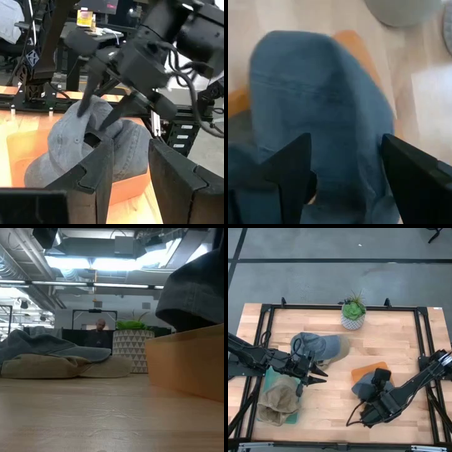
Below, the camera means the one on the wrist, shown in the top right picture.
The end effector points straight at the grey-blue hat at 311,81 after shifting 22 mm left and 27 mm up.
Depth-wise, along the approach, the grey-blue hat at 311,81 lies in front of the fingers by 33 mm.
